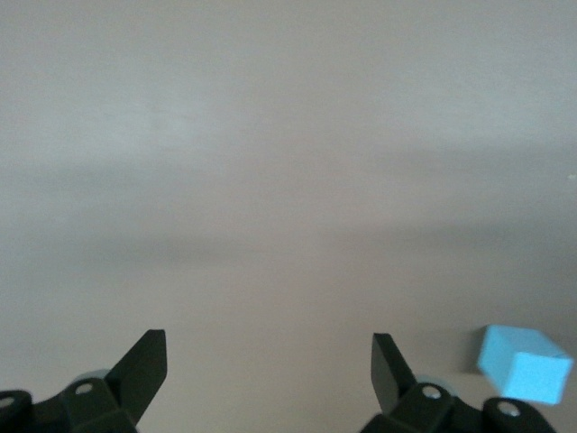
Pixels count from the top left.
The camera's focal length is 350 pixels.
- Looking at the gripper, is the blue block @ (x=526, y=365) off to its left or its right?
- Right.
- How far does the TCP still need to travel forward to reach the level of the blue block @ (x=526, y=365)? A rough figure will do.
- 20 centimetres.
